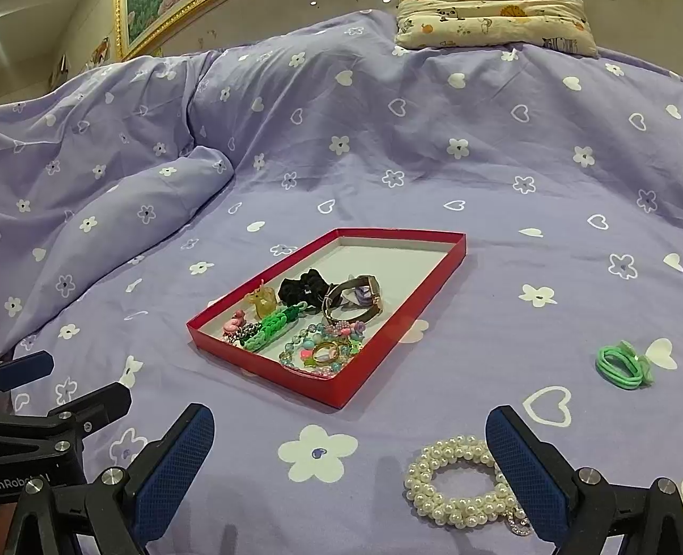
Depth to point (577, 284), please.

Roughly 29.0cm from the viewpoint.

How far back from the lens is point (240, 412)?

It's about 20.4cm away.

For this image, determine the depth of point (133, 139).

Roughly 76.4cm.

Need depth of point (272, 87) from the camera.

I'd say 68.4cm.

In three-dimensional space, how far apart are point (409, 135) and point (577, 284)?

Roughly 42.5cm.

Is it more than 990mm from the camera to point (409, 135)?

No

